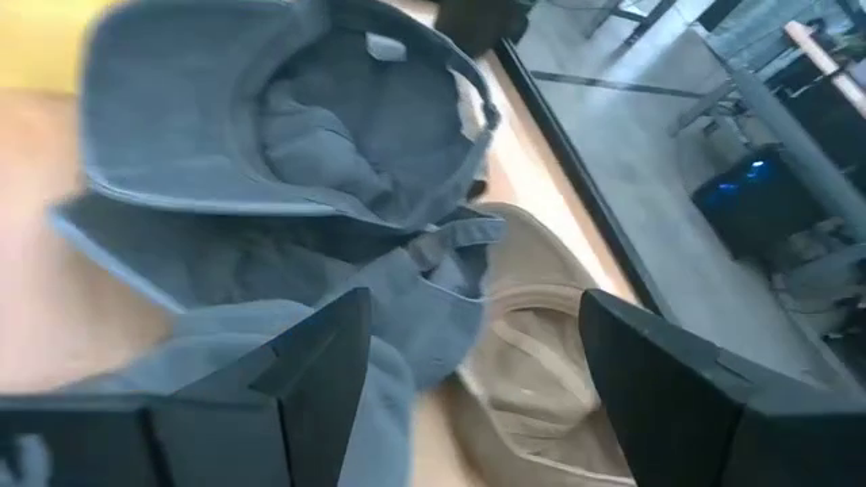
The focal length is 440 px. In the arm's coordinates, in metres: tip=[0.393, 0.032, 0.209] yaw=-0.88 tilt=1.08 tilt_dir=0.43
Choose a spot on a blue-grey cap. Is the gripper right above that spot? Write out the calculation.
Blue-grey cap: at (351, 122)
Spot straight below the gripper: (292, 468)
Error right in the image ≈ -0.012 m (measured parallel to the ground, though from here the point appears right of the landing spot)
Error up in the image ≈ 0.264 m
Image right, in the arm's axes = (cos(yaw), sin(yaw)) = (cos(-0.88), sin(-0.88)) = (0.637, -0.771)
Image up, in the arm's axes = (-sin(yaw), cos(yaw)) = (0.771, 0.637)
Move = error right * image right + error up * image up = -0.012 * (0.637, -0.771) + 0.264 * (0.771, 0.637) = (0.196, 0.177) m
New position = tip + move = (0.393, 0.032) + (0.196, 0.177) = (0.589, 0.209) m
Length of the move = sqrt(0.196^2 + 0.177^2) = 0.264 m
Lined up (within 0.02 m)? 0.264 >= 0.02, so no
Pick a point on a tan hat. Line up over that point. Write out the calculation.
Tan hat: at (543, 365)
Spot straight below the gripper: (292, 468)
Error right in the image ≈ 0.182 m
Error up in the image ≈ 0.087 m
Image right, in the arm's axes = (cos(yaw), sin(yaw)) = (cos(-0.88), sin(-0.88)) = (0.637, -0.771)
Image up, in the arm's axes = (-sin(yaw), cos(yaw)) = (0.771, 0.637)
Move = error right * image right + error up * image up = 0.182 * (0.637, -0.771) + 0.087 * (0.771, 0.637) = (0.183, -0.085) m
New position = tip + move = (0.393, 0.032) + (0.183, -0.085) = (0.576, -0.053) m
Length of the move = sqrt(0.183^2 + (-0.085)^2) = 0.202 m
Lined up before the move (within 0.02 m)? 0.202 >= 0.02, so no
